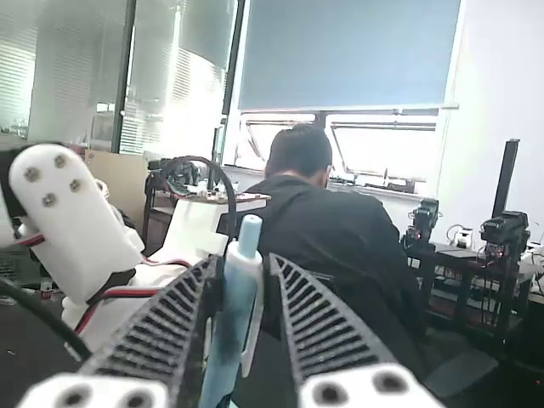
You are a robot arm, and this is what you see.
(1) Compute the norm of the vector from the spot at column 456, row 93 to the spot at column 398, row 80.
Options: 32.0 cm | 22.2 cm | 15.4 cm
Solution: 32.0 cm
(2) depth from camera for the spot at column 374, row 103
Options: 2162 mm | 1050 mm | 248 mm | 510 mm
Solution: 2162 mm
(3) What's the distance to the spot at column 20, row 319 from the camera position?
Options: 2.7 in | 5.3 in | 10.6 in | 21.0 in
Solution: 21.0 in
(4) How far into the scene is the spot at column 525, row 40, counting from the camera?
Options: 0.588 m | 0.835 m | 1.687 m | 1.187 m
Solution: 1.687 m
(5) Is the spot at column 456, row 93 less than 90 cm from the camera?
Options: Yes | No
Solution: No
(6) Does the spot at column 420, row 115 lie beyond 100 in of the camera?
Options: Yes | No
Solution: No
